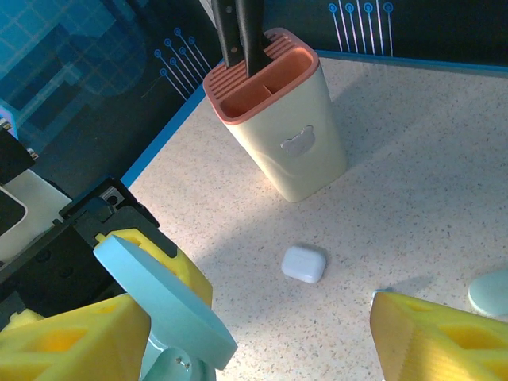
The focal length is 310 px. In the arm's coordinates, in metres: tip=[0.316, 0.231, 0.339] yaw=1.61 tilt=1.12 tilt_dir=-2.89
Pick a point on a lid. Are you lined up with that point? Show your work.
Lid: at (163, 305)
Where the gripper would land if it went straight down: below the picture
Gap right in the picture ≈ -0.020 m
Gap up in the picture ≈ -0.001 m
Picture right, in the arm's axes = (cos(yaw), sin(yaw)) = (cos(1.61), sin(1.61)) = (-0.039, 0.999)
Picture up, in the arm's axes = (-sin(yaw), cos(yaw)) = (-0.999, -0.039)
Move = gap right × picture right + gap up × picture up = -0.020 × (-0.039, 0.999) + (-0.001) × (-0.999, -0.039) = (0.002, -0.020) m
Goal = tip + move = (0.316, 0.231) + (0.002, -0.020) = (0.318, 0.211) m
Distance to move = √(0.002² + (-0.020)²) = 0.02010 m
Lined up (within 0.02 m)? 0.02010 ≥ 0.02, so no
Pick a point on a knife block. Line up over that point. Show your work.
Knife block: at (278, 119)
Where the gripper would land if it went straight down: below the picture
Gap right in the picture ≈ -0.037 m
Gap up in the picture ≈ 0.255 m
Picture right, in the arm's axes = (cos(yaw), sin(yaw)) = (cos(1.61), sin(1.61)) = (-0.039, 0.999)
Picture up, in the arm's axes = (-sin(yaw), cos(yaw)) = (-0.999, -0.039)
Move = gap right × picture right + gap up × picture up = -0.037 × (-0.039, 0.999) + 0.255 × (-0.999, -0.039) = (-0.253, -0.047) m
Goal = tip + move = (0.316, 0.231) + (-0.253, -0.047) = (0.063, 0.184) m
Distance to move = √((-0.253)² + (-0.047)²) = 0.257 m
Lined up before moving (within 0.02 m)? 0.257 ≥ 0.02, so no
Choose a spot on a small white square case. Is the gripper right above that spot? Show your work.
Small white square case: at (304, 263)
Where the gripper would land if it went straight down: below the picture
Gap right in the picture ≈ -0.064 m
Gap up in the picture ≈ 0.142 m
Picture right, in the arm's axes = (cos(yaw), sin(yaw)) = (cos(1.61), sin(1.61)) = (-0.039, 0.999)
Picture up, in the arm's axes = (-sin(yaw), cos(yaw)) = (-0.999, -0.039)
Move = gap right × picture right + gap up × picture up = -0.064 × (-0.039, 0.999) + 0.142 × (-0.999, -0.039) = (-0.139, -0.069) m
Goal = tip + move = (0.316, 0.231) + (-0.139, -0.069) = (0.177, 0.162) m
Distance to move = √((-0.139)² + (-0.069)²) = 0.155 m
Lined up (within 0.02 m)? 0.155 ≥ 0.02, so no
